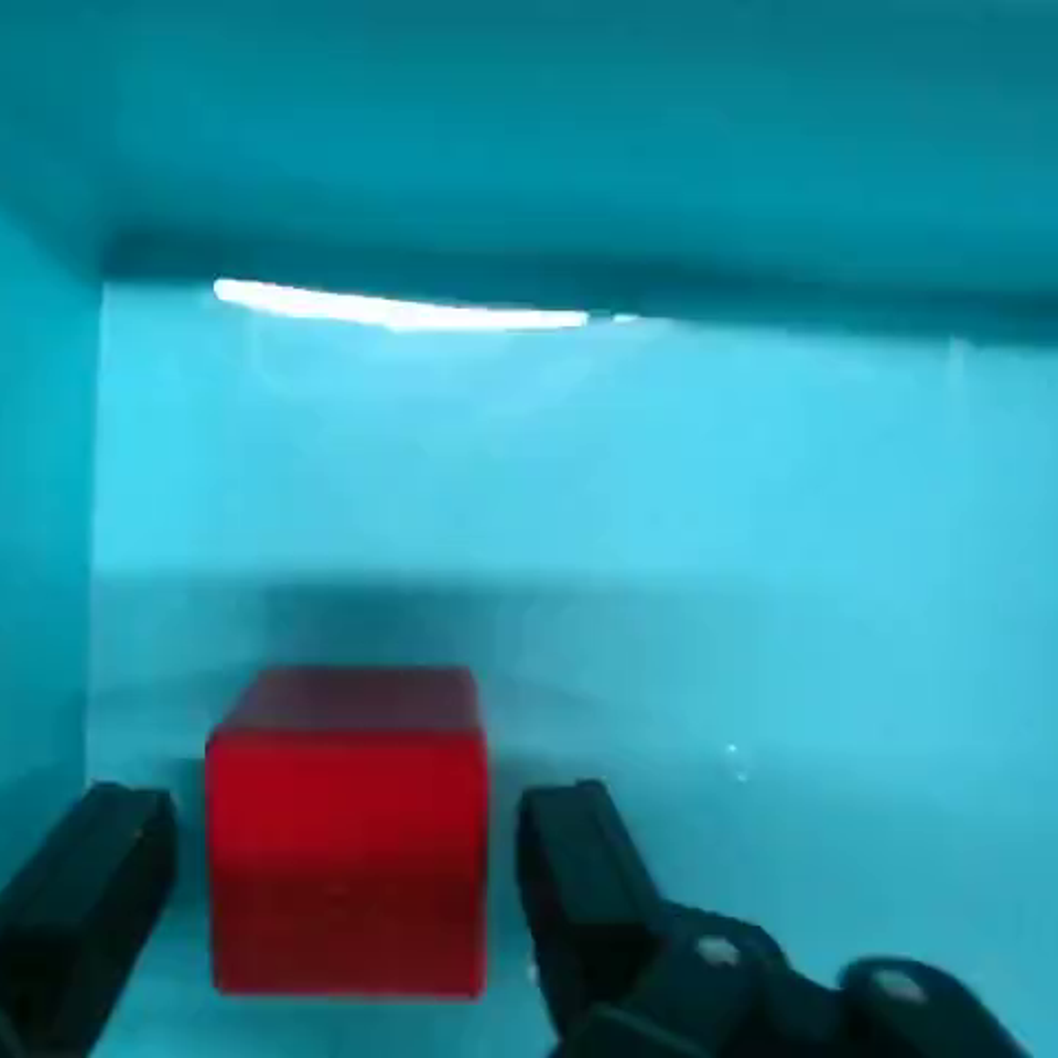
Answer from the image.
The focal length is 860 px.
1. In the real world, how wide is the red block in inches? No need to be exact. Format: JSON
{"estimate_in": 2}
